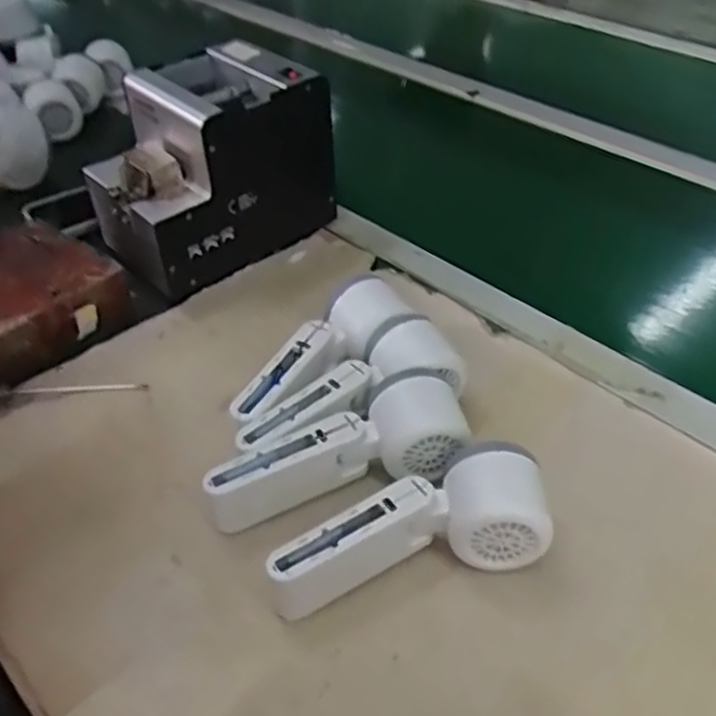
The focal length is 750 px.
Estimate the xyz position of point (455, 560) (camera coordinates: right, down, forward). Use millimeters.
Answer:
(57, 118, 436)

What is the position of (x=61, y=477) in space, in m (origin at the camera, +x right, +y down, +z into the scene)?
(-0.178, 0.072, 0.446)

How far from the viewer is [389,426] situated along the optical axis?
46.7 cm

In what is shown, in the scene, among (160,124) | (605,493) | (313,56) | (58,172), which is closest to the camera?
(605,493)

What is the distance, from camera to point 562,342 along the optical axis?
1.889 ft

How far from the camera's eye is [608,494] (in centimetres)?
46.8

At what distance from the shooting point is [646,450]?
1.623 ft

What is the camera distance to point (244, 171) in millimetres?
583

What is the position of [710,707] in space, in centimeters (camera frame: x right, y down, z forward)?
(17.7, 17.5, 37.4)

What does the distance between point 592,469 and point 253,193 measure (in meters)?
0.335

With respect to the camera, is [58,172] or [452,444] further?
[58,172]

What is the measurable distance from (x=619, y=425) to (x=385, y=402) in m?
0.166

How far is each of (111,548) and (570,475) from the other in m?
0.287

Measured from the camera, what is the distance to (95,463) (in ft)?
1.487

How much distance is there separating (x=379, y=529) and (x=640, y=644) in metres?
0.152

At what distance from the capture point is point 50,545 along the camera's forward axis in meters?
0.435

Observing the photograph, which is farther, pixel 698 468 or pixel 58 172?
pixel 58 172

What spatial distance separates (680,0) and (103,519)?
1.319m

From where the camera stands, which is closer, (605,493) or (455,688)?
(455,688)

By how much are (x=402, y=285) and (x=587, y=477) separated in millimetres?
216

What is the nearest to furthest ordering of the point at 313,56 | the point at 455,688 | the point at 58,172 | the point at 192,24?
the point at 455,688, the point at 58,172, the point at 192,24, the point at 313,56

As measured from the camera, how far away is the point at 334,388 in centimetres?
48.7

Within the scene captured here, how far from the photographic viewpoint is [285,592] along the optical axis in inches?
15.68
